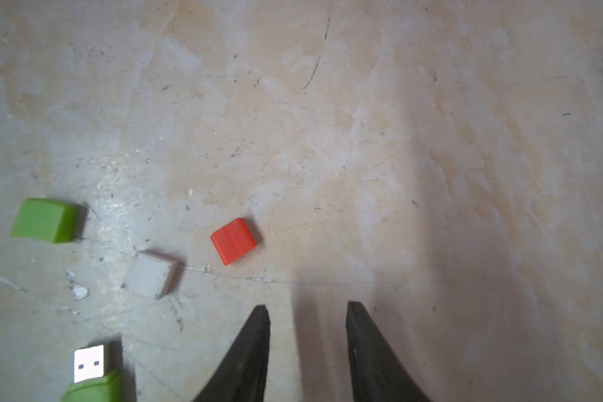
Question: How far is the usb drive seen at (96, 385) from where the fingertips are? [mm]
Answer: 93

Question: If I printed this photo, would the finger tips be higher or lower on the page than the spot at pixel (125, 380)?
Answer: higher

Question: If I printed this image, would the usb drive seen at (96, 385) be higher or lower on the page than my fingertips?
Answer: lower

